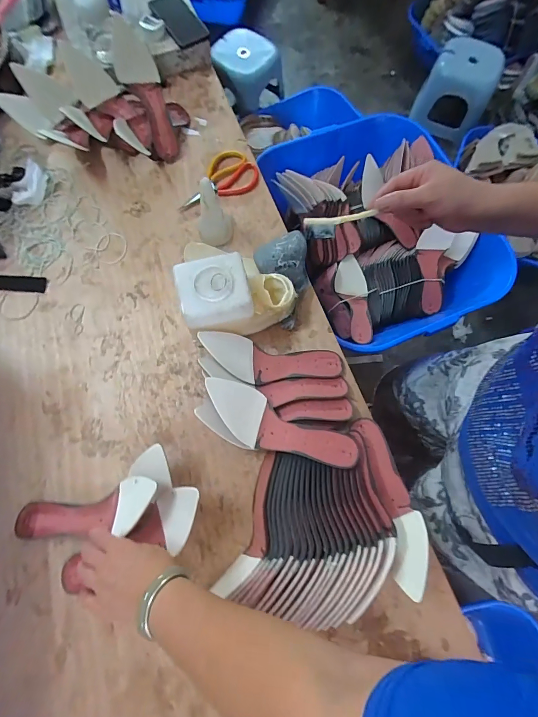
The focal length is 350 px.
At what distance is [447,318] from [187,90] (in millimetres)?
812

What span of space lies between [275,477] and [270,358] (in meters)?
0.210

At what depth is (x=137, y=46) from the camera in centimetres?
67.9

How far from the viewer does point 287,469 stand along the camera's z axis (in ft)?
1.765

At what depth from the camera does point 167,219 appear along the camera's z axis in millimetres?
737

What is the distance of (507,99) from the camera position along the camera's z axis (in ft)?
5.705

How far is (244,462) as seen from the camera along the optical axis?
1.964 ft

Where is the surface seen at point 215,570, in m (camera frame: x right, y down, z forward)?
(-0.084, 0.333, 0.549)

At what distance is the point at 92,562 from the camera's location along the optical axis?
430 mm

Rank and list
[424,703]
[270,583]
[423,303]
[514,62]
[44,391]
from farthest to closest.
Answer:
[514,62] > [423,303] > [44,391] > [270,583] > [424,703]

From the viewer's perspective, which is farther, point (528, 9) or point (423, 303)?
point (528, 9)

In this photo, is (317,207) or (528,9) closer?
(317,207)

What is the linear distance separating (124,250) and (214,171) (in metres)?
0.258

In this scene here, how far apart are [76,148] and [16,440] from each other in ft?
1.961

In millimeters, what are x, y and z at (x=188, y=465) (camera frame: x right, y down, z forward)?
(-138, 183, 597)

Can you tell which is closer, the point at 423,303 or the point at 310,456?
the point at 310,456

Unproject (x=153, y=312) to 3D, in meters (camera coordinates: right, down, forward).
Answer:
(-0.223, -0.090, 0.676)

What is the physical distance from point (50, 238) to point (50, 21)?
622 millimetres

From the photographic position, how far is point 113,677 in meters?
0.505

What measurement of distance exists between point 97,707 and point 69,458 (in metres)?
0.356

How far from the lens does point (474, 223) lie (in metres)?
0.415

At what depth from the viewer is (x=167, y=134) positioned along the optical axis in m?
0.744

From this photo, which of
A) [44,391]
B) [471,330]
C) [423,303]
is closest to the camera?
[44,391]
